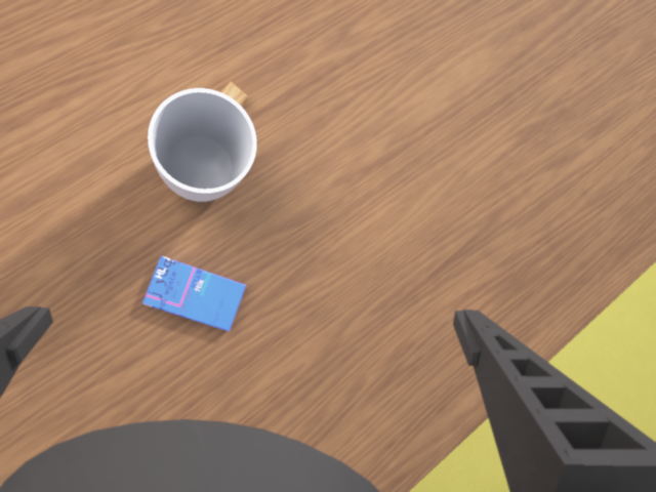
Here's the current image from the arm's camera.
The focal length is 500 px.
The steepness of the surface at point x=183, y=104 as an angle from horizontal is 89°.
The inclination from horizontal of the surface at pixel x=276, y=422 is 0°.
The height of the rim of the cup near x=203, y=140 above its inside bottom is 85 millimeters.
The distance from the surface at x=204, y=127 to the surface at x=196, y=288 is 123 millimeters.
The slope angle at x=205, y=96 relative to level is 88°.
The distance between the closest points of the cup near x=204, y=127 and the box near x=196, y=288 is 48 millimeters.
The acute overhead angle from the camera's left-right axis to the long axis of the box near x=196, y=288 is 20°.
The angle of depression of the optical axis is 74°.
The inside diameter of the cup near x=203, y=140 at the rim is 61 millimeters.
